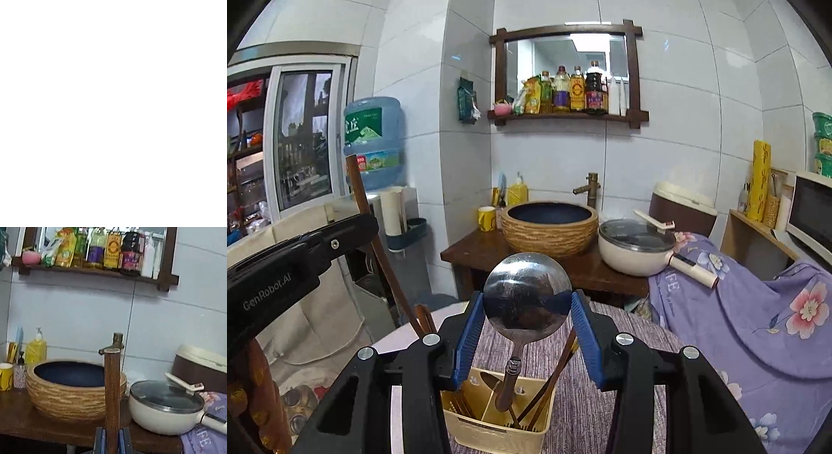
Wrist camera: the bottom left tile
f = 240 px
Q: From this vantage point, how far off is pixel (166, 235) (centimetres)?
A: 107.1 centimetres
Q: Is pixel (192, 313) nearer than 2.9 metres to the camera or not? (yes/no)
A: Yes
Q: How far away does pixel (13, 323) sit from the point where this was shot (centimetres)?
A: 113.2 centimetres
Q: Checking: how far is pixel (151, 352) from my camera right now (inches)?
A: 46.7 inches
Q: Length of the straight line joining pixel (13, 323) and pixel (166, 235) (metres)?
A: 0.852 metres
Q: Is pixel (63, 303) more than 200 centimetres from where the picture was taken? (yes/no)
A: No
